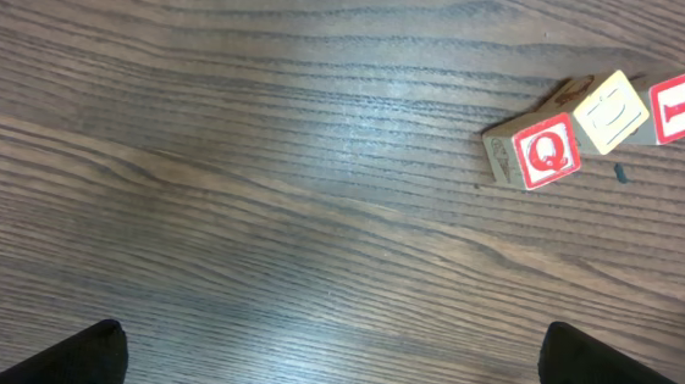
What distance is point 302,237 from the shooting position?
21.6cm

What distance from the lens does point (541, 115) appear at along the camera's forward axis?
202mm

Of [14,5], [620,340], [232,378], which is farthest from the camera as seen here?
[620,340]

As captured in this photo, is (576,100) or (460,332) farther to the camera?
(460,332)

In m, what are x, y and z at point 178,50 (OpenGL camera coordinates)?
(-0.080, 0.069, -0.193)

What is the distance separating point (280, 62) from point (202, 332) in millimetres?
153

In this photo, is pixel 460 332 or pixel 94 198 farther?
pixel 460 332

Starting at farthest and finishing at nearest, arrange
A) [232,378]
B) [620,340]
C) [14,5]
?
[620,340], [232,378], [14,5]

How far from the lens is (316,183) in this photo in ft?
0.698

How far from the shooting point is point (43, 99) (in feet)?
0.614

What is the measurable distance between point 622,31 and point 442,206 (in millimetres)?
136

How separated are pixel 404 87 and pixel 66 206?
0.185m

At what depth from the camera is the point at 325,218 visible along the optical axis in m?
0.216

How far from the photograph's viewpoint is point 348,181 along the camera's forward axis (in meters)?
0.215

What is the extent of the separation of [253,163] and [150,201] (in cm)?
5.7

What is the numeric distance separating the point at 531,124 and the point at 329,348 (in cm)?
16.2

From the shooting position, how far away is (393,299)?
0.230m

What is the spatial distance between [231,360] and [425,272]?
0.403 ft

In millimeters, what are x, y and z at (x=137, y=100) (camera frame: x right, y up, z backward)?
(-102, 45, -193)

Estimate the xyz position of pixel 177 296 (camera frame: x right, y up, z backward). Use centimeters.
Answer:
(-9.1, -5.8, -21.2)

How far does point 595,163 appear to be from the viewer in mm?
233

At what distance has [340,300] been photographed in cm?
22.5

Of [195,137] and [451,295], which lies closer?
[195,137]
